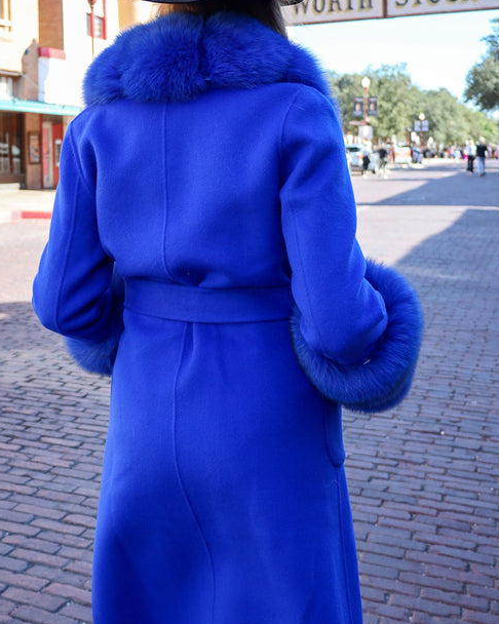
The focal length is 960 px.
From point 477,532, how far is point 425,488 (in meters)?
0.54

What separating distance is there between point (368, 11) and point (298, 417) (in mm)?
13564

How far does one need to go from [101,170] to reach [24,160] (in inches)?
1203

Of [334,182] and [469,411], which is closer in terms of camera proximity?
[334,182]

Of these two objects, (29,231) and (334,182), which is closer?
(334,182)

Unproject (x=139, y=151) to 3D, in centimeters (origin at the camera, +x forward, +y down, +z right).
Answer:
(174, -29, -20)

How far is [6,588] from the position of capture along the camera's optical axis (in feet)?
11.4

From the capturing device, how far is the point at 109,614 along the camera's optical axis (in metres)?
1.86

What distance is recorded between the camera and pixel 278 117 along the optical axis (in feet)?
5.30

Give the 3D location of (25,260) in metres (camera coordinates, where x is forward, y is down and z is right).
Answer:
(13.09, -0.71, -3.08)

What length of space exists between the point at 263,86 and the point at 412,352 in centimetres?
55

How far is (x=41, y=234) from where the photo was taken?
17.2 meters

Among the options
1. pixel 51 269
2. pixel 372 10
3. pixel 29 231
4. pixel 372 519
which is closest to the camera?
pixel 51 269

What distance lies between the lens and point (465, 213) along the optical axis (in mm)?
22297

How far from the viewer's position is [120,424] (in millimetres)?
1859

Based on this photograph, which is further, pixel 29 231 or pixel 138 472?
pixel 29 231

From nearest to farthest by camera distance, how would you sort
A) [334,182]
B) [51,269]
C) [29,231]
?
[334,182] → [51,269] → [29,231]

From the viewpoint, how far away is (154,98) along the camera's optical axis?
1713 mm

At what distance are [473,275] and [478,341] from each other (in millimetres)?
4029

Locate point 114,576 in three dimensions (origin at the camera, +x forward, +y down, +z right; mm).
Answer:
(1864, 514, -262)

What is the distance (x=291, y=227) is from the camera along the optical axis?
161cm

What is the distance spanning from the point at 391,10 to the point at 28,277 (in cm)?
688

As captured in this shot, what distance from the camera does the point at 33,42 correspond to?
30.6 metres
